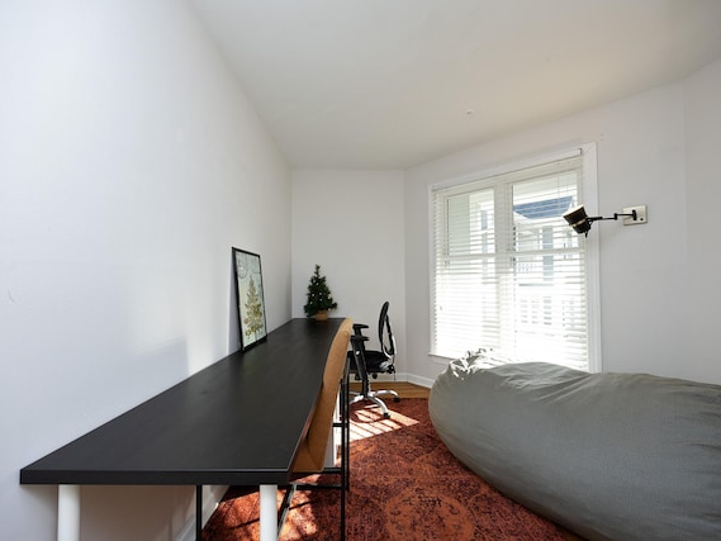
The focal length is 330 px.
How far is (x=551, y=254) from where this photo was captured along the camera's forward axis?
9.82 ft

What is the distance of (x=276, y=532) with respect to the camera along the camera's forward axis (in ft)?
2.37

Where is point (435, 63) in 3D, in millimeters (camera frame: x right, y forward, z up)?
(471, 2077, 1304)

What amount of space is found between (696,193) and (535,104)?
4.14ft

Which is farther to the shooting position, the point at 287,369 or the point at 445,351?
the point at 445,351

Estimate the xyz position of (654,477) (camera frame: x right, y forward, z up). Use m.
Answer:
(1.16, 1.31, -0.82)

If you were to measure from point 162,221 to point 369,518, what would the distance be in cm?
173

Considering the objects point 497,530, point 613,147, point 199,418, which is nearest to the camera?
point 199,418

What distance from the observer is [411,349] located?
13.1 ft

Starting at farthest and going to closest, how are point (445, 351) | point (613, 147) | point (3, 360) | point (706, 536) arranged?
point (445, 351) → point (613, 147) → point (706, 536) → point (3, 360)

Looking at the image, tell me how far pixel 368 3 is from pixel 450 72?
2.63 ft

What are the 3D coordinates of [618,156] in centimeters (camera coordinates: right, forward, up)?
(205, 263, 91)

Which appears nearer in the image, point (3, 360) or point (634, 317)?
point (3, 360)

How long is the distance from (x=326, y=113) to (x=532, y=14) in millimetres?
1517

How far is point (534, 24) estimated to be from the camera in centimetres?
176

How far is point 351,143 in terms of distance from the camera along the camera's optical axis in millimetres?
3300

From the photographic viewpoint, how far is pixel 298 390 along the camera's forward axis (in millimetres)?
1227

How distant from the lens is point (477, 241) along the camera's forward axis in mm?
3527

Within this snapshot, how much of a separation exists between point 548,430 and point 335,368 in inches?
45.1

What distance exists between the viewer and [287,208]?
3.72 m

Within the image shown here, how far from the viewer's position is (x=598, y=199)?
274cm

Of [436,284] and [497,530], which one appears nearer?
[497,530]

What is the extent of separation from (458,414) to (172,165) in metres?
2.09
